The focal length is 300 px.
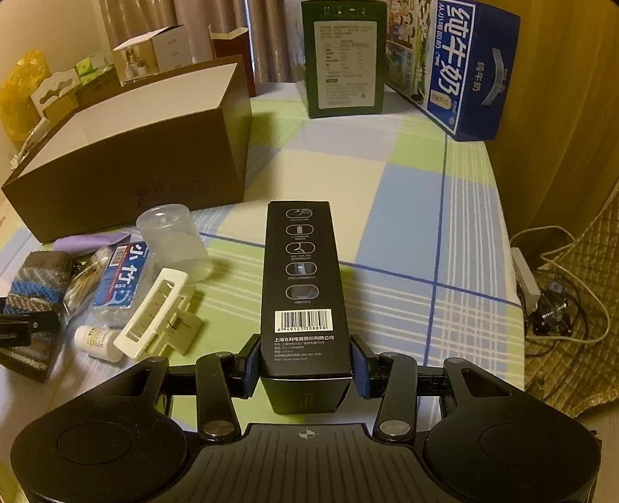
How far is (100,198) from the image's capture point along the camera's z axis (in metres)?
0.29

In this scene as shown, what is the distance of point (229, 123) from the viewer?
0.27 m

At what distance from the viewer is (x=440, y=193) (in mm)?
325

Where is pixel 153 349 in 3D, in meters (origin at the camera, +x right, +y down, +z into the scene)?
(-0.121, 0.074, 0.202)

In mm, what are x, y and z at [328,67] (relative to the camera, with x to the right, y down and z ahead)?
(29, -278, 392)

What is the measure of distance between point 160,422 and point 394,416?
2.09 inches

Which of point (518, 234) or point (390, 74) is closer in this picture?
point (390, 74)

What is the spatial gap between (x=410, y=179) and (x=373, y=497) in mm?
351

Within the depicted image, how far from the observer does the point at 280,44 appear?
3.932ft

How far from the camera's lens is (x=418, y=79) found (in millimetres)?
444

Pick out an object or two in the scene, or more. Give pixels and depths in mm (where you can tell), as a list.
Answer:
- long black carton (301, 273): 147 mm
- checked cloth (387, 200): 320 mm
- white clip (153, 313): 216 mm
- clear cup (175, 241)

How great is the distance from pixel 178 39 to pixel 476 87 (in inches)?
24.36

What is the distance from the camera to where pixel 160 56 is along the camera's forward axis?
48.4cm

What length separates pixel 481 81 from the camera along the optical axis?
1.065 ft

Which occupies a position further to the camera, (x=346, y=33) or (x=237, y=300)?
(x=346, y=33)

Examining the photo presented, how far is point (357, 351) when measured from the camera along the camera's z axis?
0.371ft

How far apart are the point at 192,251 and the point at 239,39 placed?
17.45 inches

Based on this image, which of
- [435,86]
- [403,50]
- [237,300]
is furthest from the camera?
[403,50]
